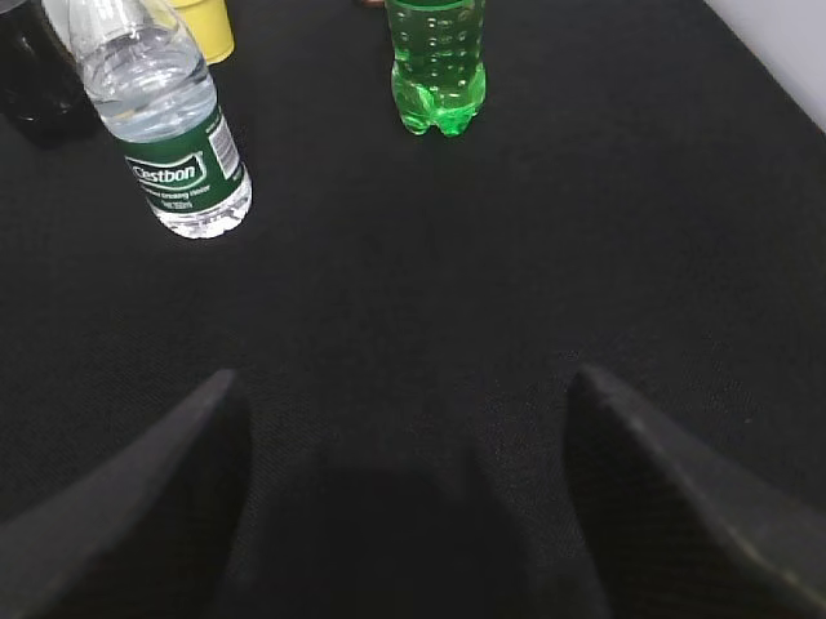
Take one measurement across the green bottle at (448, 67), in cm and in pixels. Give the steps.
Physical size ≈ 5.7 cm
Edge pixels: (392, 68), (484, 67)
Apparent size = sqrt((484 - 392)^2 + (68 - 67)^2) = 92 px
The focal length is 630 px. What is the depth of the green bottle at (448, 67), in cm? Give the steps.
Depth = focal length * physical size / apparent size = 630 * 5.7 / 92 = 39.0 cm
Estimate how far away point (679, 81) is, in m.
0.417
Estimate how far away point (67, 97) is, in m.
0.399
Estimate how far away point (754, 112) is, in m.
0.396
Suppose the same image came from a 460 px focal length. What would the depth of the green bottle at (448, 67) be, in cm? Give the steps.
Depth = focal length * physical size / apparent size = 460 * 5.7 / 92 = 28.5 cm
